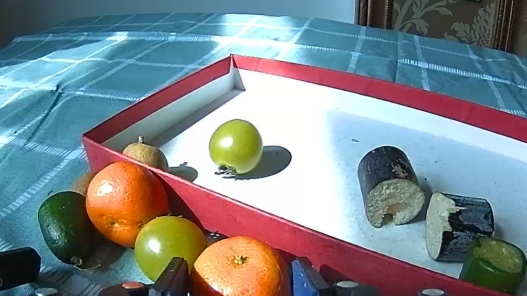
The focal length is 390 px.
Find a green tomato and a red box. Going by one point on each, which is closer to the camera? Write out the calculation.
Green tomato: pixel (236, 145), depth ≈ 24.0 cm
Red box: pixel (298, 239), depth ≈ 17.2 cm
Depths: 17.2 < 24.0
Closer: red box
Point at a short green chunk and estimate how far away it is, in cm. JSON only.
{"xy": [494, 263], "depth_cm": 14.3}
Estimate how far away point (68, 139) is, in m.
0.318
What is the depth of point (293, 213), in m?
0.227
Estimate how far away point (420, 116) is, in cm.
29.4
